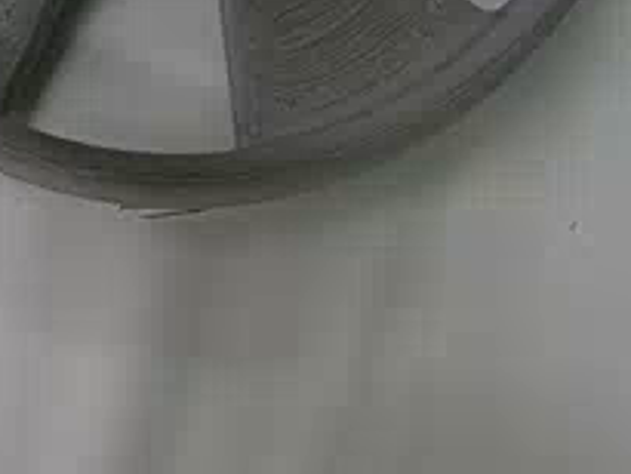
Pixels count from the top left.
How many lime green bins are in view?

There are no lime green bins in view.

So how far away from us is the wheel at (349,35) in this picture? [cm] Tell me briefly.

The camera is 22.3cm from the wheel at (349,35).

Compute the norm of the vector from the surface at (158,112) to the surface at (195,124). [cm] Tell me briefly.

I'd say 1.4cm.

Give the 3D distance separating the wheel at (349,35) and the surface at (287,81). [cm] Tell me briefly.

roughly 2.6cm

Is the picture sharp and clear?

No, it is soft and blocky, with visible compression squares across the pale areas.

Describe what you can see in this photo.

Part of a dark grey, round, wheel-like object with cut-out openings is at the top of the view, with fine curved lines on its face. It is on a plain, pale grey surface that fills the rest of the picture.

